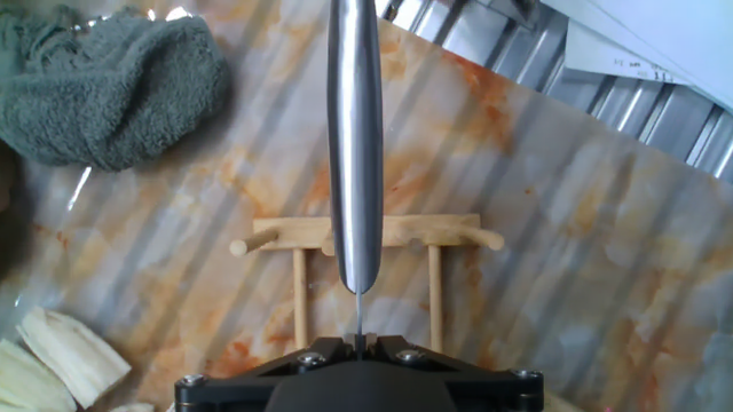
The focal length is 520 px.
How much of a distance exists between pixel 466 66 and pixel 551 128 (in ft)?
0.245

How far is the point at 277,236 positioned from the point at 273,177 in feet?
0.142

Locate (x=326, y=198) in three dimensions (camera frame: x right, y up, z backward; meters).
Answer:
(-0.031, 0.002, -0.367)

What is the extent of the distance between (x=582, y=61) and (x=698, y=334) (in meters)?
0.215

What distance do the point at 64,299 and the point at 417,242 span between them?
25.0cm

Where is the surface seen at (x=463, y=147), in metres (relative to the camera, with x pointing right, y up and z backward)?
(0.067, 0.039, -0.369)

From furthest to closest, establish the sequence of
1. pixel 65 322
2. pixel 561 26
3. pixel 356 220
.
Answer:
pixel 561 26
pixel 65 322
pixel 356 220

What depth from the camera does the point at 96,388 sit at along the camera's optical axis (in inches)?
13.45

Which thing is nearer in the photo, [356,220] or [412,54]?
[356,220]

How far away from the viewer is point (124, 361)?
1.161 ft

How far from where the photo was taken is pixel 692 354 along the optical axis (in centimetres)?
37.7

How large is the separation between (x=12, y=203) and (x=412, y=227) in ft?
0.916

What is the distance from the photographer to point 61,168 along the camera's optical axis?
1.184 ft

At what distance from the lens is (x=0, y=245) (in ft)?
1.186

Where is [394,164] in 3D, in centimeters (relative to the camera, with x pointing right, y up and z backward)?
(1.8, 2.6, -36.8)

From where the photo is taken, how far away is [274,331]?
14.51 inches

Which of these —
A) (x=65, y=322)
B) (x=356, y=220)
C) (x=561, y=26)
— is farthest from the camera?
(x=561, y=26)

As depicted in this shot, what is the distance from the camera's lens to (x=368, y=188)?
0.154 meters

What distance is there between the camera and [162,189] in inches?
14.32

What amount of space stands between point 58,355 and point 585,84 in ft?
1.325

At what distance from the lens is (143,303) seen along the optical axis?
366mm

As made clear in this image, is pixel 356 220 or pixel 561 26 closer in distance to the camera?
pixel 356 220
